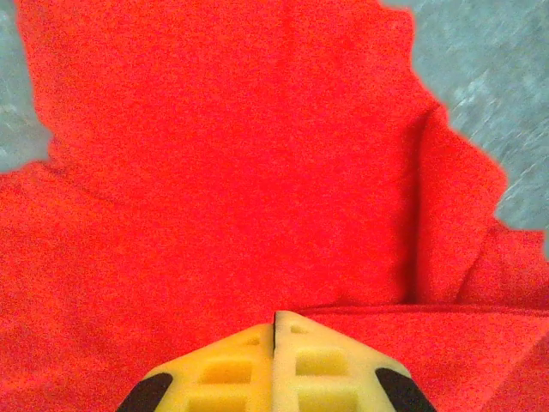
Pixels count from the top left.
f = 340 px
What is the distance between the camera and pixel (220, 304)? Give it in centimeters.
14.4
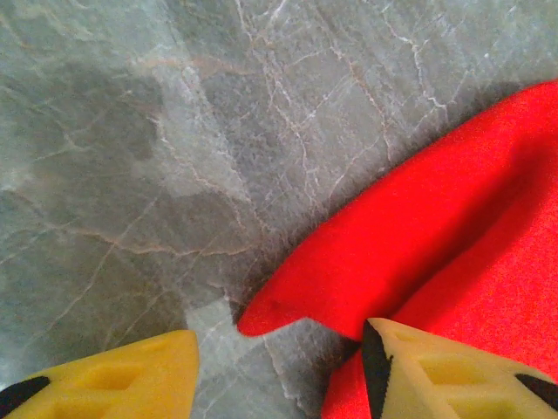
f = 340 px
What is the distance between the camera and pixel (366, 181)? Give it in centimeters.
11.7
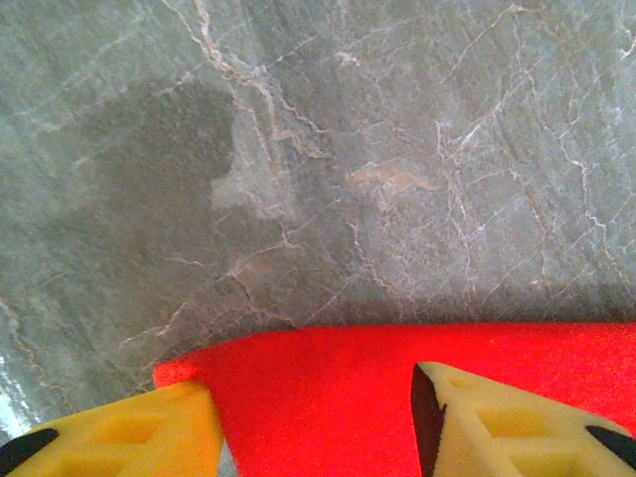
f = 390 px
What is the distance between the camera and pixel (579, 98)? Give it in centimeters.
12.3
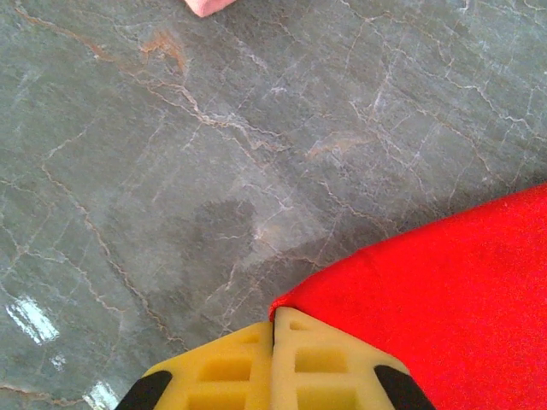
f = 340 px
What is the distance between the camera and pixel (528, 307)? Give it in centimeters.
14.2
